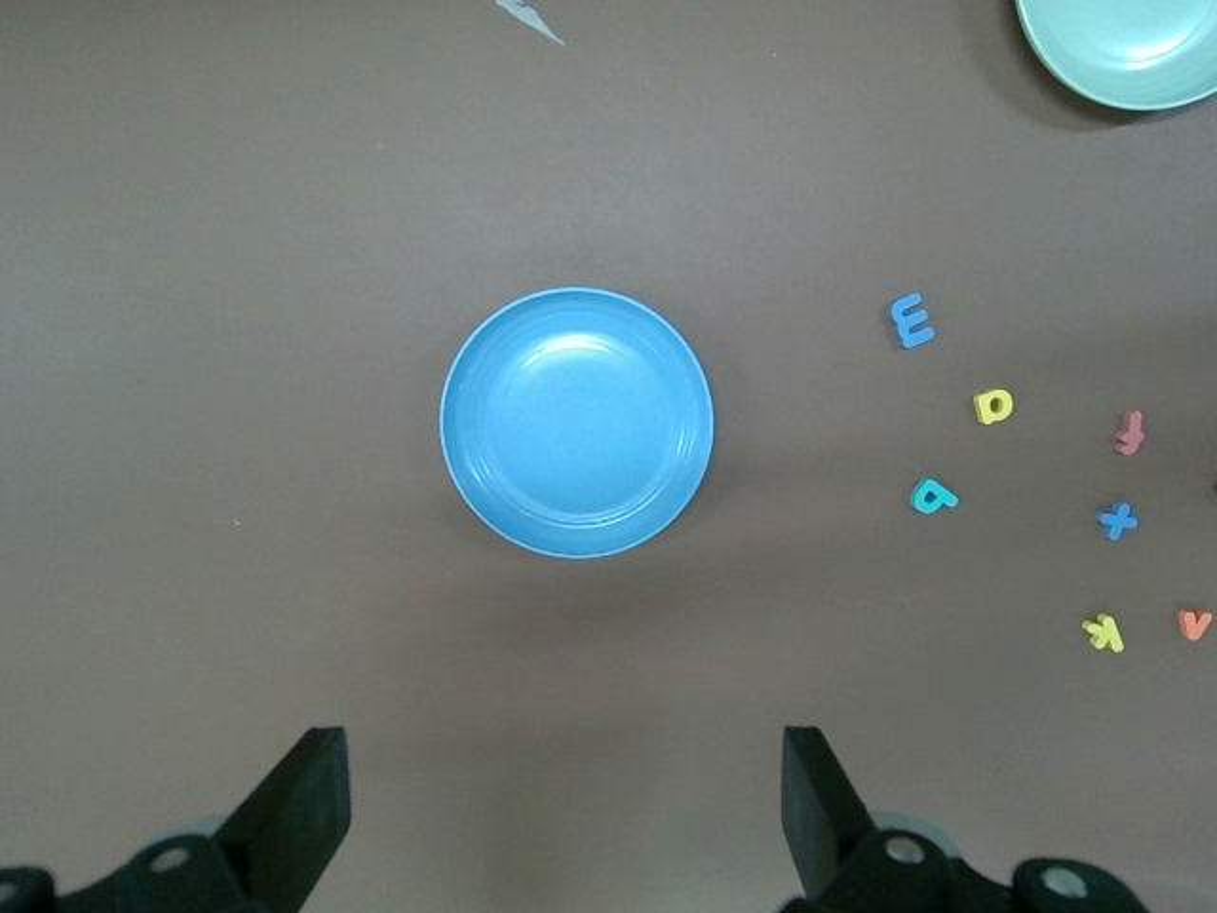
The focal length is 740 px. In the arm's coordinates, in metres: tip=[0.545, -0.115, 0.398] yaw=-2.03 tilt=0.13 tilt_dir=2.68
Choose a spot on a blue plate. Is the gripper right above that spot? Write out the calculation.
Blue plate: pixel (577, 413)
Spot straight below the gripper: (601, 435)
Offset right in the picture ≈ -0.018 m
Offset up in the picture ≈ 0.016 m
Picture right, in the arm's axes = (cos(yaw), sin(yaw)) = (cos(-2.03), sin(-2.03)) = (-0.443, -0.896)
Picture up, in the arm's axes = (-sin(yaw), cos(yaw)) = (0.896, -0.443)
Move = offset right × picture right + offset up × picture up = -0.018 × (-0.443, -0.896) + 0.016 × (0.896, -0.443) = (0.022, 0.009) m
Target = tip + move = (0.545, -0.115) + (0.022, 0.009) = (0.567, -0.106) m
Distance to move = √(0.022² + 0.009²) = 0.024 m
Lined up (within 0.02 m)? 0.024 ≥ 0.02, so no
